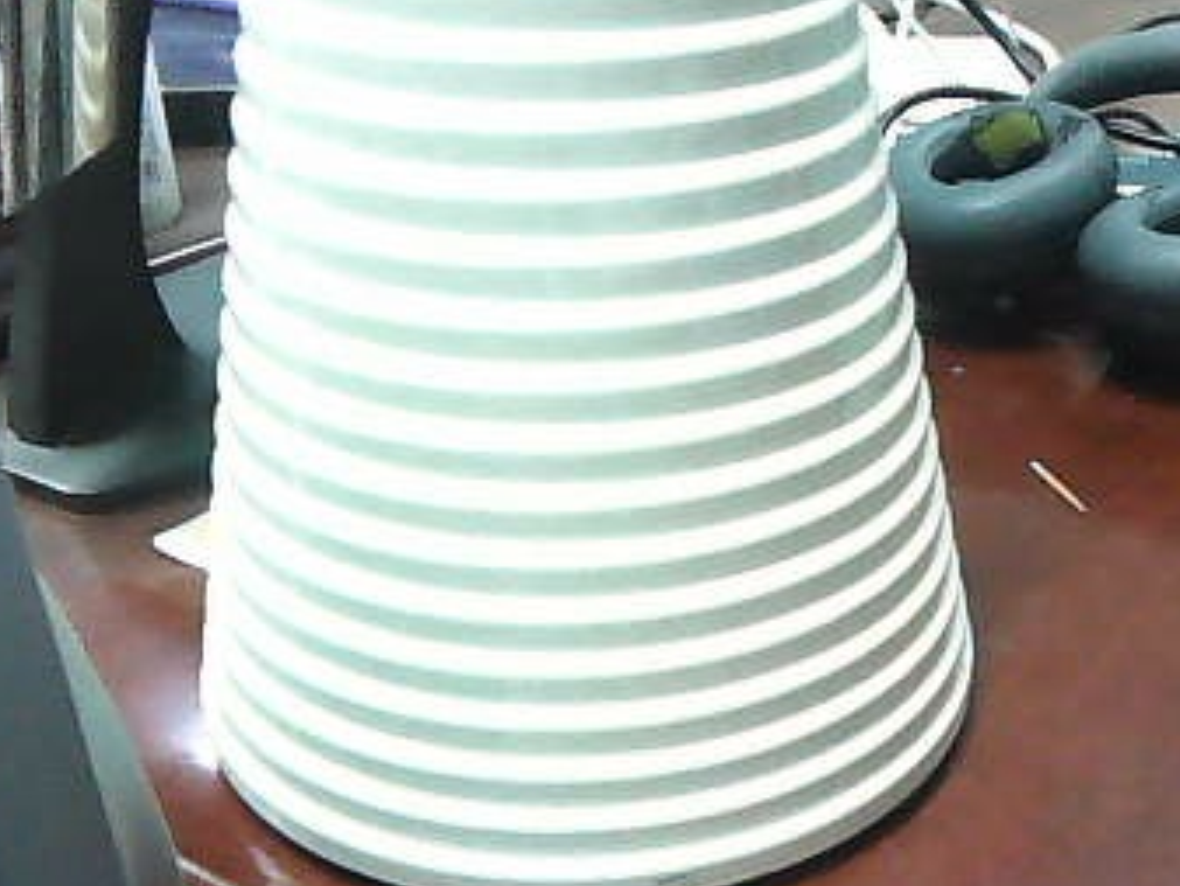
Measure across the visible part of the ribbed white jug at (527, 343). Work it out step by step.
True size ≈ 12.6 cm
Endpoints: (225, 343), (915, 343)
Apparent size = 915 - 225 = 690 px
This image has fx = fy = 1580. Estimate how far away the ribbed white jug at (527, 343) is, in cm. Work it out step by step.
Distance from the camera = focal length × true size / apparent size = 1580 × 12.6 / 690 = 28.9 cm
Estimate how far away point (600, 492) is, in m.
0.268
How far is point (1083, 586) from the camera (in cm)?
39.5
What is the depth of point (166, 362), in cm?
46.5
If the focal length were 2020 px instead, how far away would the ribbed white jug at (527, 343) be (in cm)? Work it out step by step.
Distance from the camera = focal length × true size / apparent size = 2020 × 12.6 / 690 = 36.9 cm
